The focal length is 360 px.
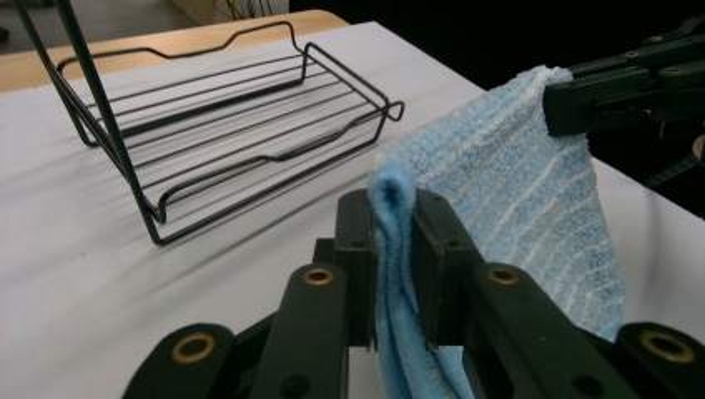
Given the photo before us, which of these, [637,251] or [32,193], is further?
[637,251]

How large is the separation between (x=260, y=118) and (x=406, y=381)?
0.885ft

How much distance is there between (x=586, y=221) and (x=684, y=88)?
6.9 cm

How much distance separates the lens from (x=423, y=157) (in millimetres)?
112

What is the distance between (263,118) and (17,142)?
0.17 meters

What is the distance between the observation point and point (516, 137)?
0.493 ft

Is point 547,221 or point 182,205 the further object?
point 182,205

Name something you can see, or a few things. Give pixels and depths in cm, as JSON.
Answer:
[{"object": "rack", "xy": [233, 117], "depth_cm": 31.0}, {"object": "towel", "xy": [516, 206], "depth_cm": 15.6}]

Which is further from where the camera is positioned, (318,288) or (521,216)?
(521,216)

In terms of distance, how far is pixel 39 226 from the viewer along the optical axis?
0.21 metres

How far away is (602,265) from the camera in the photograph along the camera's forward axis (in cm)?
19.1

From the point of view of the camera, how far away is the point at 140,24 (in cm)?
152.5

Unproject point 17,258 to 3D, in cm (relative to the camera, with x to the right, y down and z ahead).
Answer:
(-18.0, 3.2, 19.2)

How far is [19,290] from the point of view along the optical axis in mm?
182

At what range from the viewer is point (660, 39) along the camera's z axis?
178 millimetres

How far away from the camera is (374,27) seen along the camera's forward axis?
0.51 meters

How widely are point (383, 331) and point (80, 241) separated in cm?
20.1

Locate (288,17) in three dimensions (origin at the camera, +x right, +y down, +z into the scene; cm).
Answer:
(-9.0, -26.1, 51.4)
